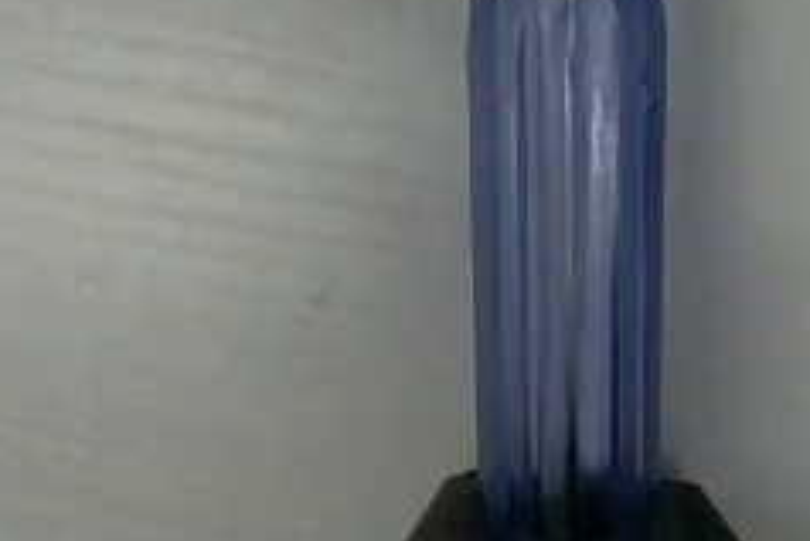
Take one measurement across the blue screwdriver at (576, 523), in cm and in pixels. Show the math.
Physical span ≈ 1.6 cm
Edge pixels: (491, 523), (648, 523)
Span in pixels = 648 - 491 = 157 px
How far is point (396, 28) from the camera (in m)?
0.134
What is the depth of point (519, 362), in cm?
12.6
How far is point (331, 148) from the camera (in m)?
0.139
